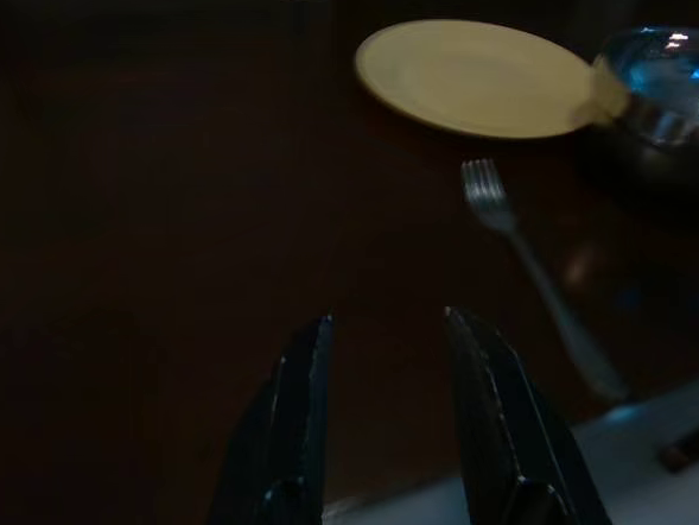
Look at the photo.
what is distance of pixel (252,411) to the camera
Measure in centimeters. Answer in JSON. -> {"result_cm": 7.9}
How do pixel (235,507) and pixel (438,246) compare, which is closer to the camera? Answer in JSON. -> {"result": "pixel (235,507)"}
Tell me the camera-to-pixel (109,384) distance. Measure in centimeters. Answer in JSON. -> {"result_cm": 23.0}
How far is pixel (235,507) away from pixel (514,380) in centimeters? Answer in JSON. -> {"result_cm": 4.8}
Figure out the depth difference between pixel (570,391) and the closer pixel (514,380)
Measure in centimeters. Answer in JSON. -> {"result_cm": 16.0}
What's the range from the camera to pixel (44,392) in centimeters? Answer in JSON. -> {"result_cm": 22.5}
